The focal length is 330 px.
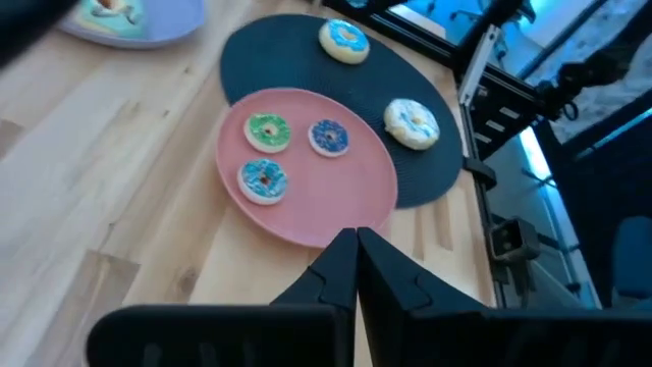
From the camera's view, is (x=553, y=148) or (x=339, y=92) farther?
(x=553, y=148)

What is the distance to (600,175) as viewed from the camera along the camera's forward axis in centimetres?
218.3

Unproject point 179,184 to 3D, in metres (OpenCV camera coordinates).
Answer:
(-0.139, -0.002, 0.306)

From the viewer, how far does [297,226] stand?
12.48 inches

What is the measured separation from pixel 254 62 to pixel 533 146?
2.95 meters

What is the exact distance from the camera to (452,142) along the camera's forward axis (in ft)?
1.74

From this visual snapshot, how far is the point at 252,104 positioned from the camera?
1.181ft

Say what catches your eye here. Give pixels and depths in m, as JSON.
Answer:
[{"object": "pink plate", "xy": [307, 205], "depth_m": 0.339}]

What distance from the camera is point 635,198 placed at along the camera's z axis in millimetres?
1961

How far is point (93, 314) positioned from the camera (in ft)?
0.74

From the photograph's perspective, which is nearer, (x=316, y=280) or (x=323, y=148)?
(x=316, y=280)

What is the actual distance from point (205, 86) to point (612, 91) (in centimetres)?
289.6

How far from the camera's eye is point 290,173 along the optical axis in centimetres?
35.2

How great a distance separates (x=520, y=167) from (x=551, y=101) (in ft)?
6.66

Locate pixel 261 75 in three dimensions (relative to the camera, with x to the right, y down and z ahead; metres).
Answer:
(-0.089, -0.146, 0.433)

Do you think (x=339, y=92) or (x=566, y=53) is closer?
(x=339, y=92)

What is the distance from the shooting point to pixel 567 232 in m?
2.23

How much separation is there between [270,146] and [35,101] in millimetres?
212
